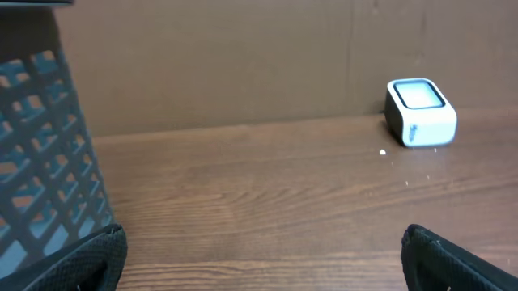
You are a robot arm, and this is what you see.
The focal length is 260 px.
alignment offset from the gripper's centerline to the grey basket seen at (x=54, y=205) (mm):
149 left; 50 down
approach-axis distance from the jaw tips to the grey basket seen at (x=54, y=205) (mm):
80
